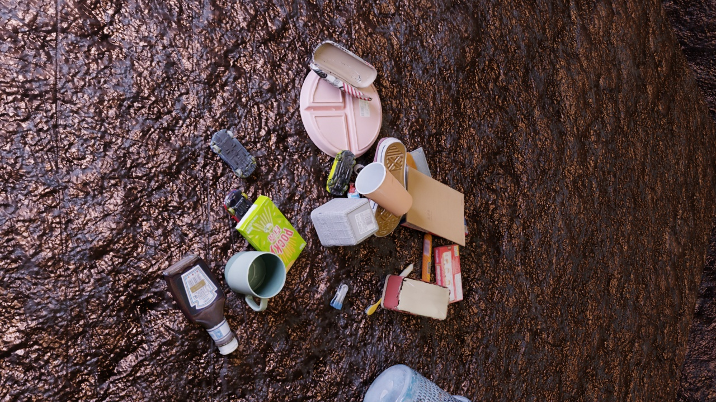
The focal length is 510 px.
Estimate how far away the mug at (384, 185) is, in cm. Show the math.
Opposite edges: (363, 167), (405, 213)
True size ≈ 13.6 cm
Apparent size = sqrt((405 - 363)^2 + (213 - 167)^2) = 62 px
Depth = focal length * true size / apparent size = 510 * 13.6 / 62 = 111.9 cm
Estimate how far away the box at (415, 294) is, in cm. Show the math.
Opposite edges: (382, 290), (448, 303)
True size ≈ 16.1 cm
Apparent size = sqrt((448 - 382)^2 + (303 - 290)^2) = 67 px
Depth = focal length * true size / apparent size = 510 * 16.1 / 67 = 122.6 cm
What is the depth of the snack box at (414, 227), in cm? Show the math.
Opposite edges: (400, 225), (468, 227)
True size ≈ 17.4 cm
Apparent size = sqrt((468 - 400)^2 + (227 - 225)^2) = 68 px
Depth = focal length * true size / apparent size = 510 * 17.4 / 68 = 130.5 cm
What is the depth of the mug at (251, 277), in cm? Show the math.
Opposite edges: (235, 253), (277, 294)
True size ≈ 11.0 cm
Apparent size = sqrt((277 - 235)^2 + (294 - 253)^2) = 59 px
Depth = focal length * true size / apparent size = 510 * 11.0 / 59 = 95.1 cm
